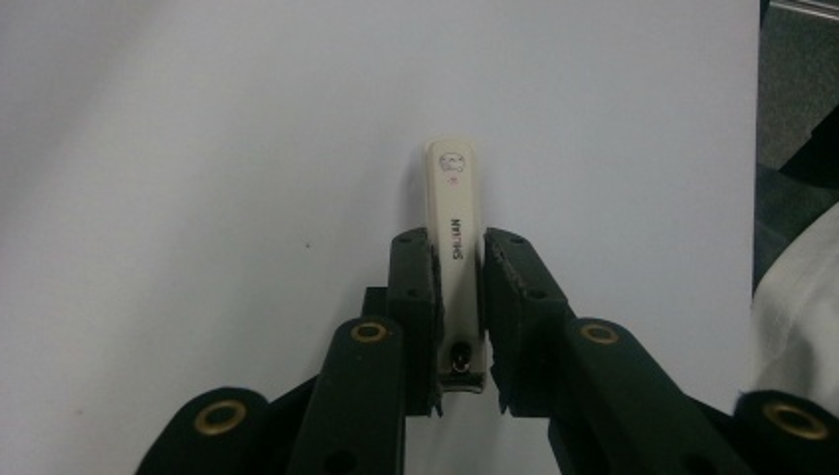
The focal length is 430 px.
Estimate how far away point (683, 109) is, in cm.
15.0
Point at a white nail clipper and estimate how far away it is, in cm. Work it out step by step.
Location: (456, 232)
Endpoints: (452, 139), (460, 390)
Size in the image = sqrt((460 - 452)^2 + (390 - 139)^2) = 251 px
Actual size: about 6.0 cm
Distance = focal length * actual size / size in the image = 430 * 6.0 / 251 = 10.3 cm
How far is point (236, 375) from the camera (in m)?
0.119
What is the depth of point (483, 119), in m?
0.148
